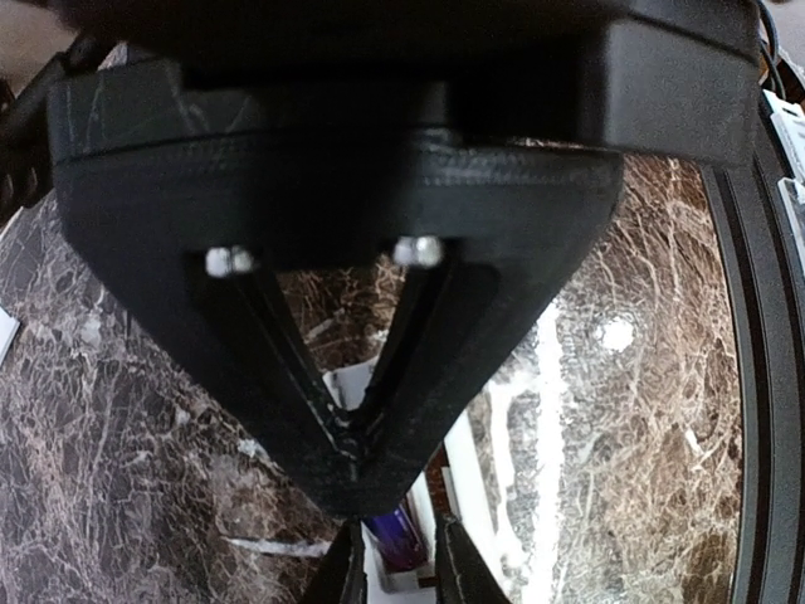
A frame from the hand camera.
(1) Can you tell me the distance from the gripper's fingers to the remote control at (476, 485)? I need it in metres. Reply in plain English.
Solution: 0.035 m, roughly.
